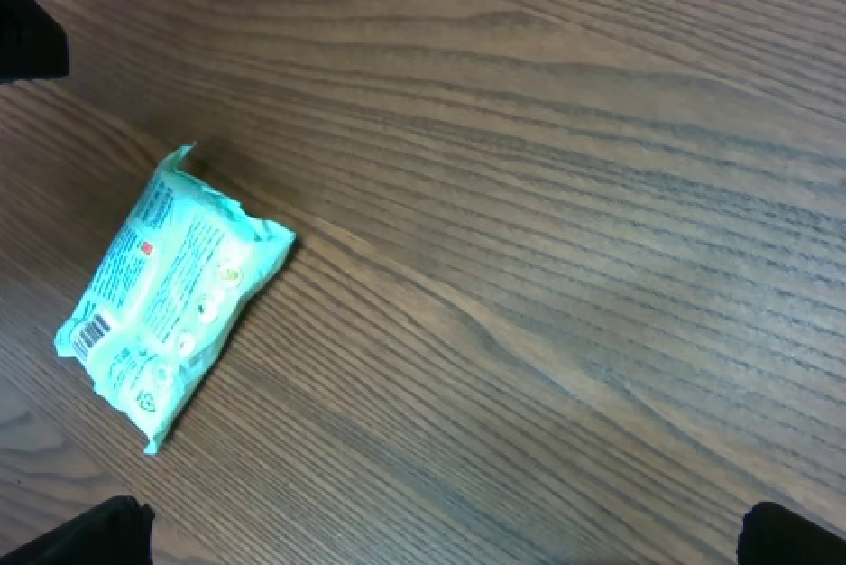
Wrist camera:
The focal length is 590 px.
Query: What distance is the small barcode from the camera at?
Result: ~0.279 m
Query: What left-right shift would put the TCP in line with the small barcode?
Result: left: 0.180 m
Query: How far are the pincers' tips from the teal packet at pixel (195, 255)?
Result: ~0.206 m
